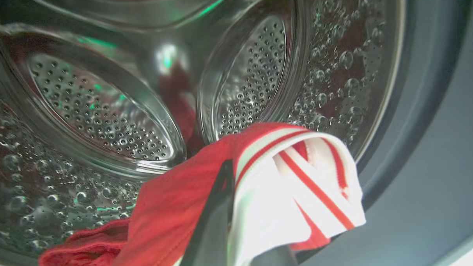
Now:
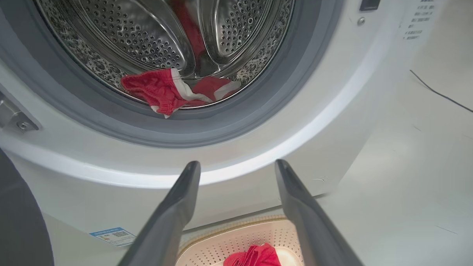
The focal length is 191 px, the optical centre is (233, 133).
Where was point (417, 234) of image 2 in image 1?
out of view
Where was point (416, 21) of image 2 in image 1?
out of view
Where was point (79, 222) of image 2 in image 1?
out of view
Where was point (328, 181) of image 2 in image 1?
out of view
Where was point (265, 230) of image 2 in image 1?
out of view
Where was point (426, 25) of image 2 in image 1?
out of view
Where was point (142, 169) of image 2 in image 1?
out of view
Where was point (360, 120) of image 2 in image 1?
out of view
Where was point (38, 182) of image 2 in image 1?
out of view
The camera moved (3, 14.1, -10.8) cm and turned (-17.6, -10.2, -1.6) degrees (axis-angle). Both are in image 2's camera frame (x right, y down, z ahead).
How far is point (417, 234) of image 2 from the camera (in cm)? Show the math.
Same point in image 1: out of view, so can't triangulate
Estimated depth ≈ 42.4 cm
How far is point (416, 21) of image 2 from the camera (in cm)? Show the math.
Same point in image 1: out of view, so can't triangulate
Estimated depth ≈ 18.6 cm
